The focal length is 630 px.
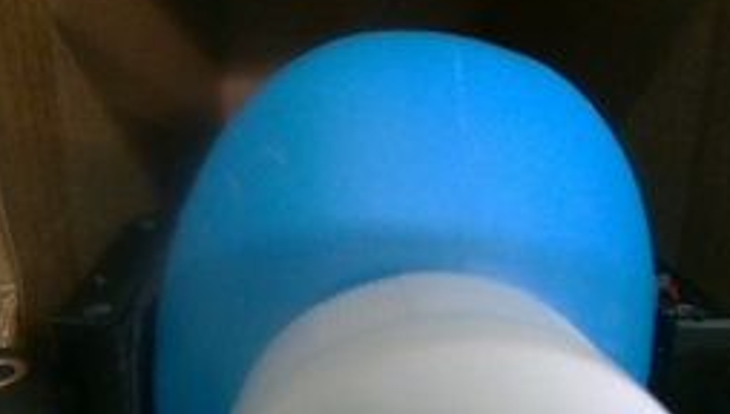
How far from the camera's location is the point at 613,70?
10.6cm

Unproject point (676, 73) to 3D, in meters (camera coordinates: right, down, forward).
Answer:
(0.042, -0.018, 0.088)

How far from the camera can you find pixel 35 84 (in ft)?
0.22

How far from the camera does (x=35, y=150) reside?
0.07 meters

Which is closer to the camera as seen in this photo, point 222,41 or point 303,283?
point 303,283

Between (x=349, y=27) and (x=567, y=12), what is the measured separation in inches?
3.86

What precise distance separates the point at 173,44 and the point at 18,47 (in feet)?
0.28

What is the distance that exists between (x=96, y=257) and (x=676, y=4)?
8.6cm

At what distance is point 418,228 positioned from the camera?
0.07 metres

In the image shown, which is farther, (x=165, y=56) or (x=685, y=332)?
(x=165, y=56)

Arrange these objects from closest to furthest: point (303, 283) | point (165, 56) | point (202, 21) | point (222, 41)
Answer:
point (303, 283) < point (165, 56) < point (202, 21) < point (222, 41)

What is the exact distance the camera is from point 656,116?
9.4cm

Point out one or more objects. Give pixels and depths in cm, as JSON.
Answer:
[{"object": "rounded blue bottle", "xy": [412, 211], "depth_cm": 6.6}]

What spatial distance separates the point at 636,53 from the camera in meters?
0.10

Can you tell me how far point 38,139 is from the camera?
0.219 feet

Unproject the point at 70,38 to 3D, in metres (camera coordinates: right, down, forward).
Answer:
(-0.037, -0.021, 0.076)

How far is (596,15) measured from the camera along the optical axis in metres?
0.11
